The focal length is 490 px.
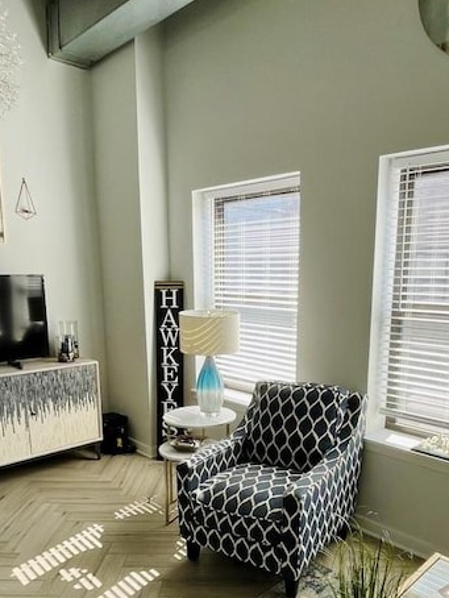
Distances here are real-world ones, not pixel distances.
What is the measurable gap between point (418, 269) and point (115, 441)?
2817 mm

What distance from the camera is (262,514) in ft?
6.93

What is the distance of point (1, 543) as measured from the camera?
2.64 m

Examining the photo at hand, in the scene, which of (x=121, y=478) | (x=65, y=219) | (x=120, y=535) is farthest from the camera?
(x=65, y=219)

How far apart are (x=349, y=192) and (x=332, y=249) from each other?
32 centimetres

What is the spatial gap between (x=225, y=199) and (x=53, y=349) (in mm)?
1837

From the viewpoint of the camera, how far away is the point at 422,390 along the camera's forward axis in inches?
101

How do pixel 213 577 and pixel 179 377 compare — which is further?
pixel 179 377

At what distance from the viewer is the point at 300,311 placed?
3.05 metres

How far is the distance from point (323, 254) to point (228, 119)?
4.02ft

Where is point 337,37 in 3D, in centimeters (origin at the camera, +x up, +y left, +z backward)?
(137, -62, -283)

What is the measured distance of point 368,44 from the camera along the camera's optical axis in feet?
8.85

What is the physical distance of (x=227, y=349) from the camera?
2943mm

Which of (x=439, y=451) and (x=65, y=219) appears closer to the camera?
(x=439, y=451)

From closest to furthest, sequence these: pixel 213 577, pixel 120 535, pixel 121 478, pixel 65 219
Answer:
pixel 213 577, pixel 120 535, pixel 121 478, pixel 65 219

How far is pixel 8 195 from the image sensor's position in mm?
3897

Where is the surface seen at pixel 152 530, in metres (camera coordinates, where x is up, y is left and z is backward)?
(-1.37, 0.43, -2.73)

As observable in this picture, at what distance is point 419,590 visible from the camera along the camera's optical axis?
1561mm

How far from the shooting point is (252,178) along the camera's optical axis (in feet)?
10.9

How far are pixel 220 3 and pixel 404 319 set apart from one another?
7.94 ft

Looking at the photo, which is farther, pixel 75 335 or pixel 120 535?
pixel 75 335

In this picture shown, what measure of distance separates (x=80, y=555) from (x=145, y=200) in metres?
2.53

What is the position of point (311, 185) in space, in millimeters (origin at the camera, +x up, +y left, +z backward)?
(639, -517, -2964)
